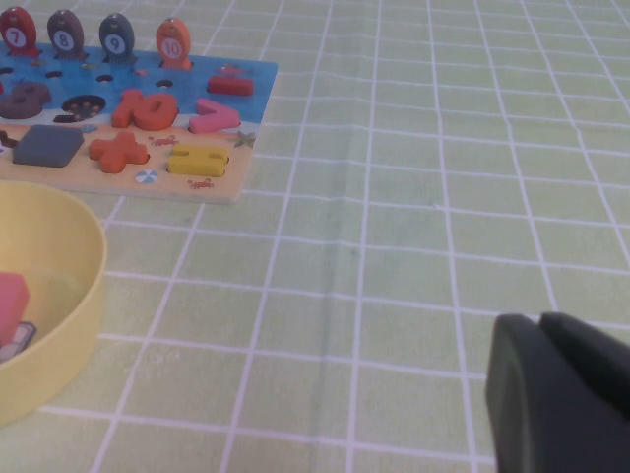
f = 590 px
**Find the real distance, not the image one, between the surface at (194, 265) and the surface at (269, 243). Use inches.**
~1.8 inches.

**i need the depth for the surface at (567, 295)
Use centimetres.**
~31.1 centimetres.

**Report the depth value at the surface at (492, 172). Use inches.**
~15.6 inches.

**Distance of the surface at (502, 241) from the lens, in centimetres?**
~34.4 centimetres.

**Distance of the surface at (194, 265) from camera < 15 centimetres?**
Nope.

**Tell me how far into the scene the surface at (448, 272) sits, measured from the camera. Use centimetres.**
~32.5 centimetres.

